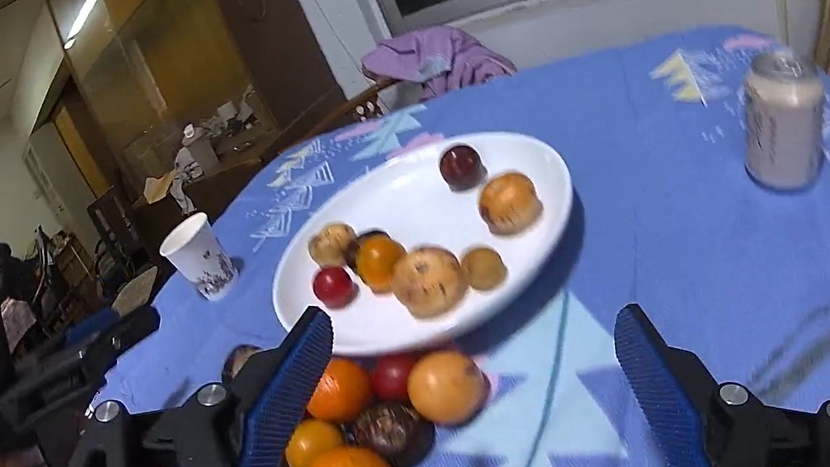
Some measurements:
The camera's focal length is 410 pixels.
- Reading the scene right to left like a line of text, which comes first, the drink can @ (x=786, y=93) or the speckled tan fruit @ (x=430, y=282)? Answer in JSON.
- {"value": "the drink can"}
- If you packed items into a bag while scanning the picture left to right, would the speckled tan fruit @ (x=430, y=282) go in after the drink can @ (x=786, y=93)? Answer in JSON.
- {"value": "no"}
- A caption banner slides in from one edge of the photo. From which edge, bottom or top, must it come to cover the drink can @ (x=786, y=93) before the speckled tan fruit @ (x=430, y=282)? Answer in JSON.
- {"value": "top"}
